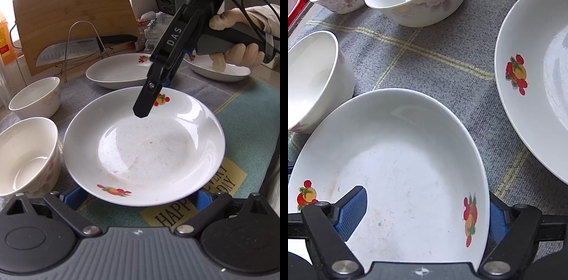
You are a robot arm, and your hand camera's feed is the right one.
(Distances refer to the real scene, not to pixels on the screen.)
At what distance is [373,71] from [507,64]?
0.15 metres

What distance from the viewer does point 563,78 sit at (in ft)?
0.52

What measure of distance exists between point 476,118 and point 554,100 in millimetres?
58

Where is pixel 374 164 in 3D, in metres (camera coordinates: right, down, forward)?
(-0.041, 0.019, 0.196)

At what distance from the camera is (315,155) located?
193 millimetres

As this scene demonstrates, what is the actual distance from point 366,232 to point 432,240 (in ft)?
0.19

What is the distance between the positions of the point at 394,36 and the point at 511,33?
0.14 meters

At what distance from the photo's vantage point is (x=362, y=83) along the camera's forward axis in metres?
0.26

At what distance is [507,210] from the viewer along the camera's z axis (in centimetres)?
10.2

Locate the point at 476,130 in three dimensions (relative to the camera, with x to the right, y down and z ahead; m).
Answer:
(0.035, -0.007, 0.182)

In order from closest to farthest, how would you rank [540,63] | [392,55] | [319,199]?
[540,63]
[319,199]
[392,55]

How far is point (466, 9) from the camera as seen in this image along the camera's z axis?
0.23 meters

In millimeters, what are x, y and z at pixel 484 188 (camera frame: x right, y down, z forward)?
(27, 23, 119)

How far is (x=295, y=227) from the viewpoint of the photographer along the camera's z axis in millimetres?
82

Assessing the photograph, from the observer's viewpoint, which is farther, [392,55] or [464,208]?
[392,55]

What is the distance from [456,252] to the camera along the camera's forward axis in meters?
0.14

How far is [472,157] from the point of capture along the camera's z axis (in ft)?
0.43

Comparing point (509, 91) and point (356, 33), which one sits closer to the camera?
point (509, 91)

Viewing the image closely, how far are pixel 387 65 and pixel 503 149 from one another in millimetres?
145

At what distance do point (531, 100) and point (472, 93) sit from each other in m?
0.05

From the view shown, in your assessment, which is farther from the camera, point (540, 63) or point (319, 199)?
point (319, 199)

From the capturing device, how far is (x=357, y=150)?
194mm

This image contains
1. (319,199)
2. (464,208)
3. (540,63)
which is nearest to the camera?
(464,208)
